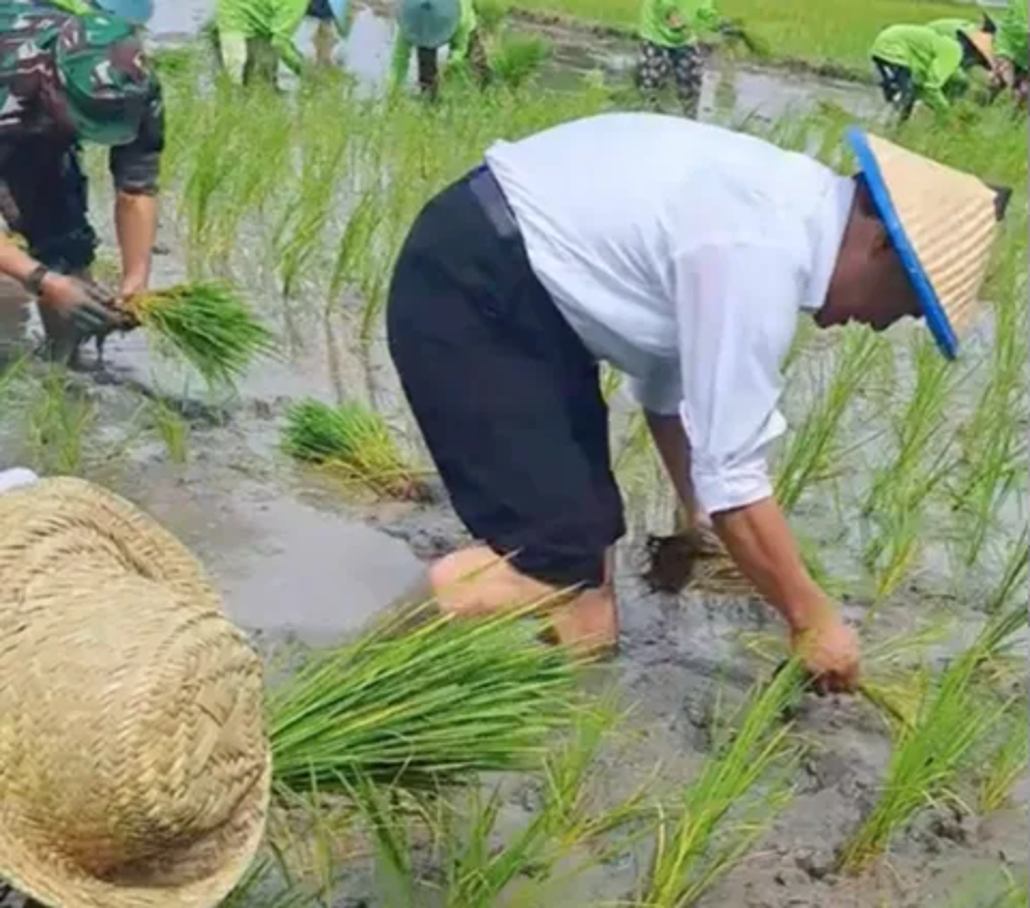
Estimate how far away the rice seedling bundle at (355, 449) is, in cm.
377.9
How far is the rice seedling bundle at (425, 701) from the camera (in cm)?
206.1
